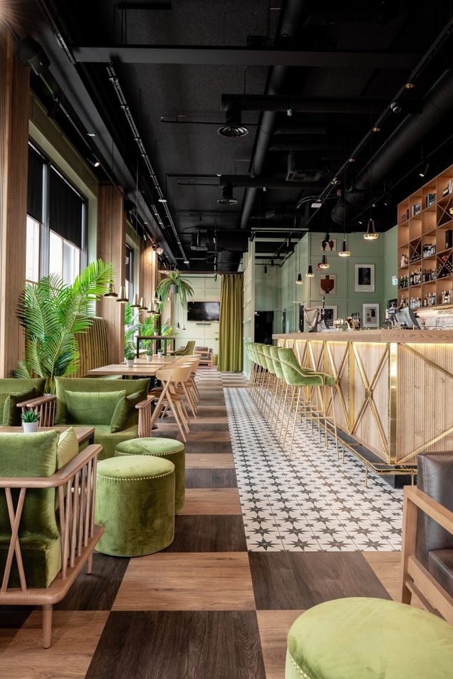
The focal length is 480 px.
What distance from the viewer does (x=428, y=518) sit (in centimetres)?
190

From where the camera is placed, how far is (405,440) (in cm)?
391

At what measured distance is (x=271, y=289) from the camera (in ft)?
53.0

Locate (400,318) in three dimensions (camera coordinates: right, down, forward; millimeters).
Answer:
(1577, -190, 4332)

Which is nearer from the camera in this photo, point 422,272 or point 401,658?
point 401,658

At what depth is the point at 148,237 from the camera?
12732mm

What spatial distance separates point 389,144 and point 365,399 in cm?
360

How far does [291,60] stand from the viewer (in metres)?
4.37

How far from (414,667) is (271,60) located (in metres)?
4.65

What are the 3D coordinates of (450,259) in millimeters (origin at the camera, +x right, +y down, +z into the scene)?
(3335, -1192, 7098)

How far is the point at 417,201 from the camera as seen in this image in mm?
8208

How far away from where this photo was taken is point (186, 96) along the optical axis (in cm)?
634

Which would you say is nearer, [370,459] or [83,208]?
[370,459]

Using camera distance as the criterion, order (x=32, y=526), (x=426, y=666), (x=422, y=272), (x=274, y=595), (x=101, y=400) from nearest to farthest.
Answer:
(x=426, y=666)
(x=32, y=526)
(x=274, y=595)
(x=101, y=400)
(x=422, y=272)

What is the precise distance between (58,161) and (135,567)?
591 cm

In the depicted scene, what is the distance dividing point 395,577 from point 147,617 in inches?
48.8

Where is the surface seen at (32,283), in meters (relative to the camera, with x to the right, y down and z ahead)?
(-2.44, -0.71, 6.07)

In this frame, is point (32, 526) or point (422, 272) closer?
point (32, 526)

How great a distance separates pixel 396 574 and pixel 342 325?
4.39m

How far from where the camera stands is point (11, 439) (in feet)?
6.37

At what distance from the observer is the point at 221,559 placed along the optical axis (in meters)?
2.70

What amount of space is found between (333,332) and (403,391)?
55.0 inches

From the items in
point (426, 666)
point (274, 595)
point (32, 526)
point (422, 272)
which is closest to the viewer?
point (426, 666)
